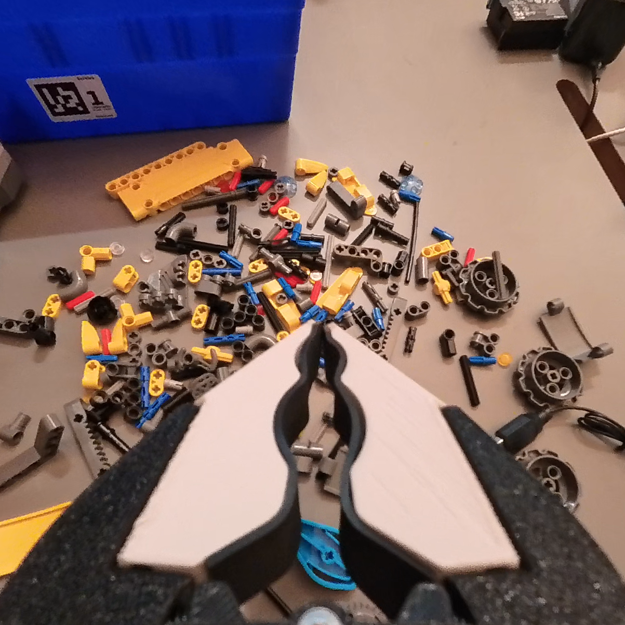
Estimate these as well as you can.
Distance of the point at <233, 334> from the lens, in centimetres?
24.5
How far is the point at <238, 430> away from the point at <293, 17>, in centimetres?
25.9
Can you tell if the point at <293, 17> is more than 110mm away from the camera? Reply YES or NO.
YES
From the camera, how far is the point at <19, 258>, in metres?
0.266
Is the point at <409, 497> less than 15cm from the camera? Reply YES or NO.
YES
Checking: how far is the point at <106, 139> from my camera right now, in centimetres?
31.4
